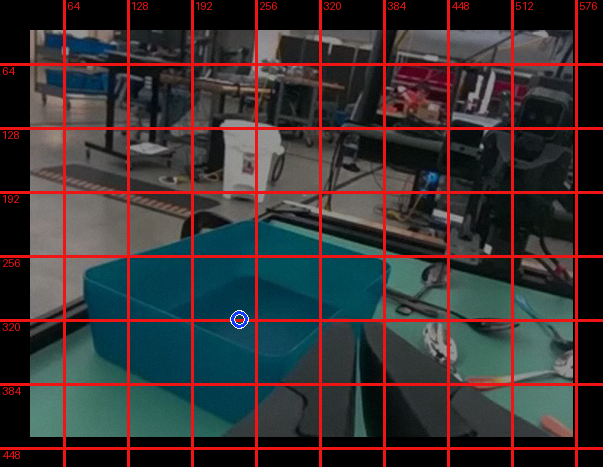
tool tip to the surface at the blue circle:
39.6 cm.
